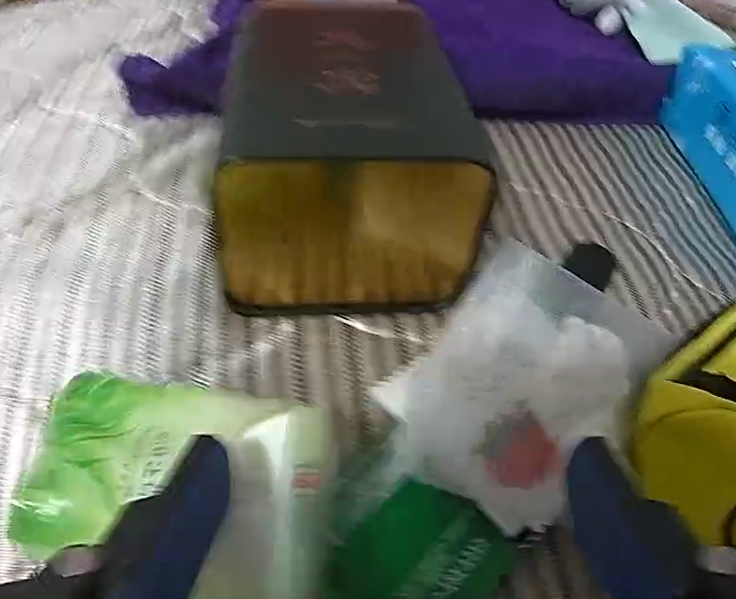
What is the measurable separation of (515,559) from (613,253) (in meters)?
0.136

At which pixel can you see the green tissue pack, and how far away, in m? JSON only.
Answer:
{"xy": [272, 520], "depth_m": 0.115}

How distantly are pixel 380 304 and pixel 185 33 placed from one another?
249 millimetres

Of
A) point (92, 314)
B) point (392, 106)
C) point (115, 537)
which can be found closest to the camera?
point (115, 537)

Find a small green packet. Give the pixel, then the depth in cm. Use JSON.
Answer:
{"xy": [418, 572], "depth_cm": 13.3}

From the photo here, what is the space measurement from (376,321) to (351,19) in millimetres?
116

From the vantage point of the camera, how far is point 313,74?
0.561 feet

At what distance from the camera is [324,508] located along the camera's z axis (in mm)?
125

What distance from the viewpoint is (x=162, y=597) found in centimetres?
7.7

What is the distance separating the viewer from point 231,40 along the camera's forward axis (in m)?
0.234

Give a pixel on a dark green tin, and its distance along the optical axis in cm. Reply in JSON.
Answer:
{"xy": [348, 150], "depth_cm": 14.6}

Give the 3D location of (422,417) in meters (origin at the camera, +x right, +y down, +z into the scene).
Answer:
(0.015, 0.033, 0.157)

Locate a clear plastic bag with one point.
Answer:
[512,394]

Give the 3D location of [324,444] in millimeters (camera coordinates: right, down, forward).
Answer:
(-10, 32, 127)

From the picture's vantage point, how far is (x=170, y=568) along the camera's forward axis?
8.2 centimetres

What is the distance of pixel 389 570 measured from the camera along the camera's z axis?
132mm

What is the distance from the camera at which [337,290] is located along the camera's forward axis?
183 millimetres

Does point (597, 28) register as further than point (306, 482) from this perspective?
Yes

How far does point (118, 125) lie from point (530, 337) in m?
0.216

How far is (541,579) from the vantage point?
0.139m

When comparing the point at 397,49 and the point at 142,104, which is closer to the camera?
the point at 397,49
